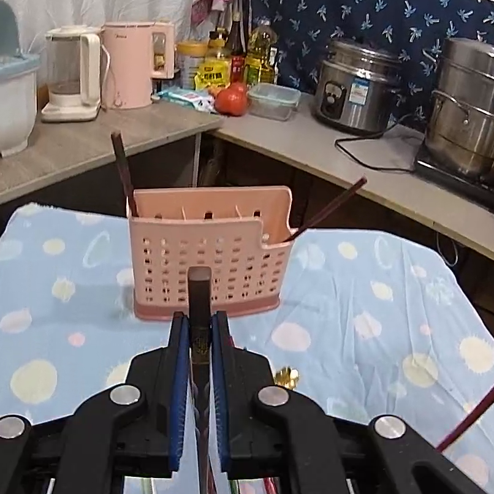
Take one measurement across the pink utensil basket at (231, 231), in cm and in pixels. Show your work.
True size ≈ 17.7 cm
Edges: (131, 255), (290, 249)
Size in the image = sqrt((290 - 131)^2 + (255 - 249)^2) = 159 px
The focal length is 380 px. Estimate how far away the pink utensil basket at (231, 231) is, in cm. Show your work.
Distance from the camera = focal length * true size / size in the image = 380 * 17.7 / 159 = 42.3 cm
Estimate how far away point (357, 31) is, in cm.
111.8
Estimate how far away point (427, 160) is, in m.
0.813
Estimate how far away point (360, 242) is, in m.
0.579
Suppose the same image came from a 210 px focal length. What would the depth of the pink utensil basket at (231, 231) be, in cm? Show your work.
Distance from the camera = focal length * true size / size in the image = 210 * 17.7 / 159 = 23.4 cm
